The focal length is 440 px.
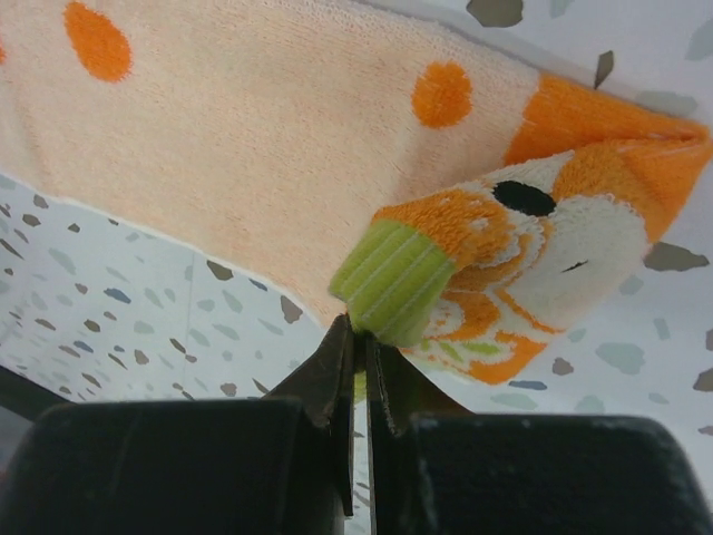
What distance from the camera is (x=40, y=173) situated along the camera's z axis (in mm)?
205

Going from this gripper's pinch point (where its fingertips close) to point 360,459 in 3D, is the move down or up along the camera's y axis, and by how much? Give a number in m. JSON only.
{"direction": "down", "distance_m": 0.027}

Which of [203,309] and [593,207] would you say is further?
[203,309]

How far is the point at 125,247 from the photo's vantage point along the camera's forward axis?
0.231m

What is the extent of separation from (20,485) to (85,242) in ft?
0.819

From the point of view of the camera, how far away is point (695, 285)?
0.462 ft

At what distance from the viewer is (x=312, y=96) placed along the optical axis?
14.1 cm

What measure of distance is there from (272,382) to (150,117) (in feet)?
0.554

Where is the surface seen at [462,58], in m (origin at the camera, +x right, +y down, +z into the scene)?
(0.027, -0.059, 0.120)

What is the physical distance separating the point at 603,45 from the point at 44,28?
0.183m

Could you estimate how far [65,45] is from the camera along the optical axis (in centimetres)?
15.6

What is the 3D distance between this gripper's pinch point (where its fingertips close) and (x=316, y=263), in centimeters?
4.9

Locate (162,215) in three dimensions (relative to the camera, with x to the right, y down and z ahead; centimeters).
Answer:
(-9.2, -2.7, 19.8)

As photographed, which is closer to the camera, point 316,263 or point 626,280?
point 626,280

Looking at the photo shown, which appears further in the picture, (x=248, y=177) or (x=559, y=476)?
(x=248, y=177)

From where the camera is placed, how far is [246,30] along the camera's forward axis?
13.4 centimetres

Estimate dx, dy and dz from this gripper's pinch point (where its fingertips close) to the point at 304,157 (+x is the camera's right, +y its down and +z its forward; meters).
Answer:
(-0.020, -0.060, 0.008)

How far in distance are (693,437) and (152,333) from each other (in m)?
0.298

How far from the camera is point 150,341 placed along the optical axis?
11.47 inches

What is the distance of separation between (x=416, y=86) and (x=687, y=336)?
129 mm

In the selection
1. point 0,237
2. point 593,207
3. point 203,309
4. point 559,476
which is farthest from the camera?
point 0,237

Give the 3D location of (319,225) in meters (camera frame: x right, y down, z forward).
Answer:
(-0.019, -0.020, 0.176)

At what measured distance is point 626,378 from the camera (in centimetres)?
17.6

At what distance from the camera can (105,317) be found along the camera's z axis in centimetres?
29.0

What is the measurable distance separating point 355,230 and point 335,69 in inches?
2.35

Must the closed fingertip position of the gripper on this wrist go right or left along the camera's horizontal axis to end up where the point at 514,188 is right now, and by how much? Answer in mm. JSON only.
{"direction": "right", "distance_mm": 42}

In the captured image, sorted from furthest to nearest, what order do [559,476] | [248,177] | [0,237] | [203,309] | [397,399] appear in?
[0,237] → [203,309] → [248,177] → [397,399] → [559,476]
